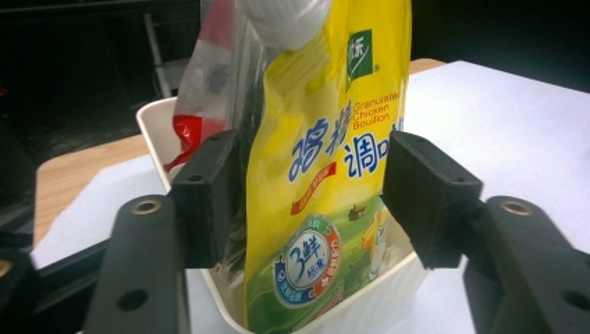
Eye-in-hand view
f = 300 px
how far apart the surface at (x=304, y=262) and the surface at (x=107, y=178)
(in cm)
I get 29.4 centimeters.
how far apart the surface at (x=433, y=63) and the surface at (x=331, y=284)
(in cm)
I get 69.7 centimeters.
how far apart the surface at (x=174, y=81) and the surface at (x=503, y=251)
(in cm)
I get 177.7 centimeters.
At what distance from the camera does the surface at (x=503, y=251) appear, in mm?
Its depth is about 62 millimeters.
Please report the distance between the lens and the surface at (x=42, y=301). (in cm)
6.4 centimeters, roughly.
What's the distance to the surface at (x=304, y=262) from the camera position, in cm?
Somewhere near 13.7 centimeters.
